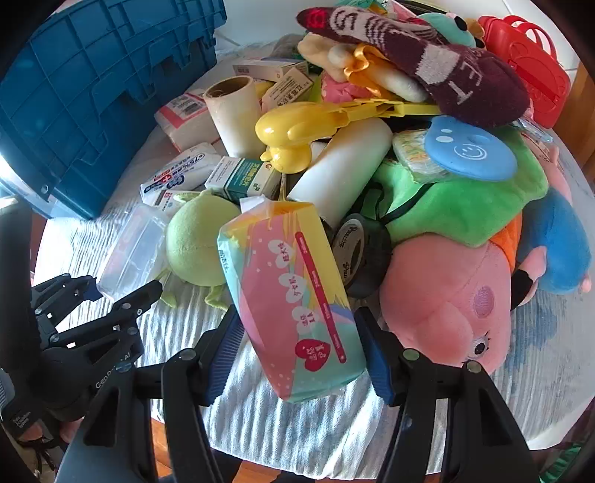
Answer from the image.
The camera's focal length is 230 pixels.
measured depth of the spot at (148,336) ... 16.8 cm
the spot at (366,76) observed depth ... 11.5 cm
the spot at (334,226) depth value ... 16.7 cm
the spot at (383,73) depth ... 11.0 cm
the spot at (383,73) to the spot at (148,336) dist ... 28.3 cm
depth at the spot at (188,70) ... 31.6 cm
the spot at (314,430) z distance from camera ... 12.9 cm
